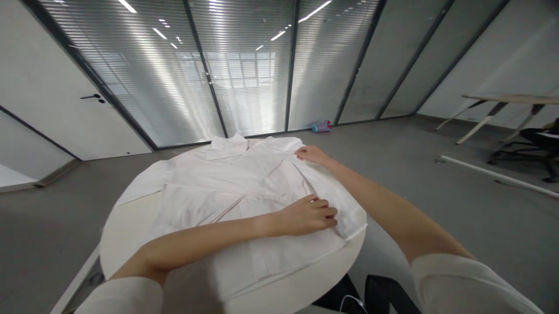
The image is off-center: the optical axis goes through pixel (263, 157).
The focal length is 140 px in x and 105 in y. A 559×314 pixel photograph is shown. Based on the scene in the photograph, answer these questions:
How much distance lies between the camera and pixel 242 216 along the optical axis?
371 mm

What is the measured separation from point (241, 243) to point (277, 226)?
10.6cm

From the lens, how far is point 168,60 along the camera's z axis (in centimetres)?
291.6

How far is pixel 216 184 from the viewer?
0.480m

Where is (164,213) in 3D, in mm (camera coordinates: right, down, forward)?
(-283, 213, 394)

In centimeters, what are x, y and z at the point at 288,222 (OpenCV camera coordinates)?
(4.7, 16.0, 25.4)

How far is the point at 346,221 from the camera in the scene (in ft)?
1.169

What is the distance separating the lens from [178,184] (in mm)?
491

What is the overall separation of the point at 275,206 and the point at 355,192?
207 millimetres

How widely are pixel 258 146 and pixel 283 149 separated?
12.9 centimetres

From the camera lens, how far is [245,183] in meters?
0.480

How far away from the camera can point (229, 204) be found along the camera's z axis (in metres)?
0.408

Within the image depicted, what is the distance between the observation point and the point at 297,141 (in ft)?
2.338

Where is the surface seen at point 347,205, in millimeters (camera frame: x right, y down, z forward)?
(239, 184, 393)

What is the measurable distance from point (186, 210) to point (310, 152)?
1.408 feet

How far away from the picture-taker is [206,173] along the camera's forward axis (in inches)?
21.09
